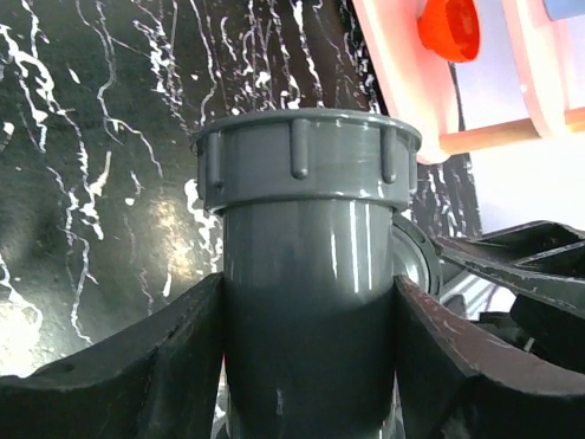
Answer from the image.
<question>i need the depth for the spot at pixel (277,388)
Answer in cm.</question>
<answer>Around 11.0 centimetres.</answer>
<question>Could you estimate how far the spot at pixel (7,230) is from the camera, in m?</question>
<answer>Looks like 0.296 metres.</answer>
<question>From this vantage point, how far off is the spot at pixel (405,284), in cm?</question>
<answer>Maybe 13.1 centimetres.</answer>
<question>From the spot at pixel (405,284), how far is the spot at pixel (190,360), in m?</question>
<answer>0.063 metres or so.</answer>
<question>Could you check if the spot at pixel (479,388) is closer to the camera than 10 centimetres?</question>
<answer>yes</answer>
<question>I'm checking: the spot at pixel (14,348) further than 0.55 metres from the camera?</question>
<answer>no</answer>
